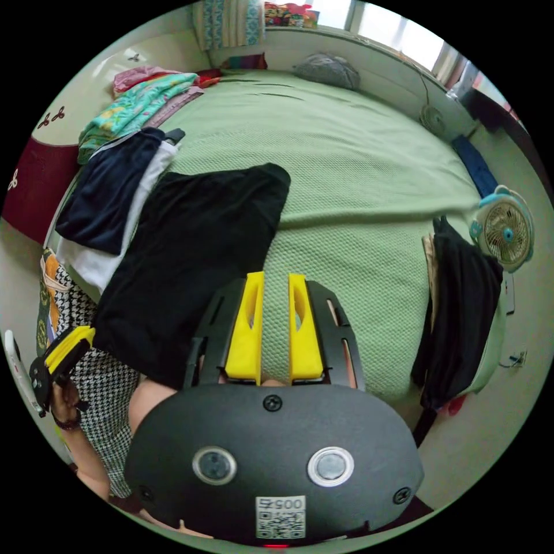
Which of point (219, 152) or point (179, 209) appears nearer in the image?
point (179, 209)

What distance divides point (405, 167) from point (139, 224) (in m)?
0.64

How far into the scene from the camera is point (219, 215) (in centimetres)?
23.5

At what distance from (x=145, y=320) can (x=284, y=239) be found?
26.2cm

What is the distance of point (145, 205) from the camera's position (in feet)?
0.71

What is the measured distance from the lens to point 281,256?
238 millimetres

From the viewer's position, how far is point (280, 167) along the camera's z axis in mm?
261

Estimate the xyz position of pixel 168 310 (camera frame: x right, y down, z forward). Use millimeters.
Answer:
(-169, 44, 209)

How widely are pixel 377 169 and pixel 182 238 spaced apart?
1.429 ft

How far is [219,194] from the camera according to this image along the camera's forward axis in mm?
238

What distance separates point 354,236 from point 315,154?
201mm

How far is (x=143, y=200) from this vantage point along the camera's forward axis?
225 millimetres

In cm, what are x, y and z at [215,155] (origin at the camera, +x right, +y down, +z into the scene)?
(-13.3, -25.9, 26.0)

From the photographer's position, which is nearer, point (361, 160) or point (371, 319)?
point (371, 319)

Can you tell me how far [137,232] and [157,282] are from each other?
0.367 feet

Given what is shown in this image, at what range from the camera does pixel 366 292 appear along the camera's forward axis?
0.23 m

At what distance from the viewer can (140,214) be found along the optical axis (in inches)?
8.58

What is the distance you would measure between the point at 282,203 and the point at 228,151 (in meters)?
0.18

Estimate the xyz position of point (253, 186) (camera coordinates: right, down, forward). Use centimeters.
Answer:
(-4.5, -16.4, 25.0)

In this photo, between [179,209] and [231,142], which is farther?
[231,142]

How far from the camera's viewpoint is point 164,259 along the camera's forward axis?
221mm
